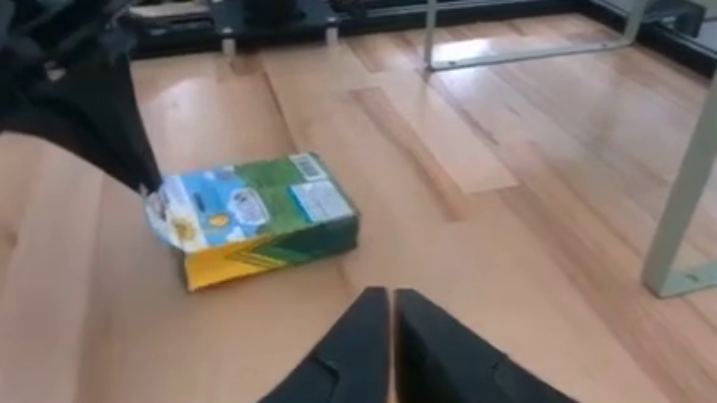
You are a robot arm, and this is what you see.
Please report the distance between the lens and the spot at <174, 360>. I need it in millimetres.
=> Roughly 258 mm.
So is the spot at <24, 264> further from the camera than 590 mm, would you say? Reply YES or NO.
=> NO.
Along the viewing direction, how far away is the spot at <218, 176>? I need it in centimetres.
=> Roughly 32.8 cm.
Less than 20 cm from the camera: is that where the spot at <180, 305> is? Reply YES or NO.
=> NO.
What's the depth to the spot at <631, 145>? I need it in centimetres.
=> Roughly 42.2 cm.
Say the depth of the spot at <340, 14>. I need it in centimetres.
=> Roughly 60.7 cm.
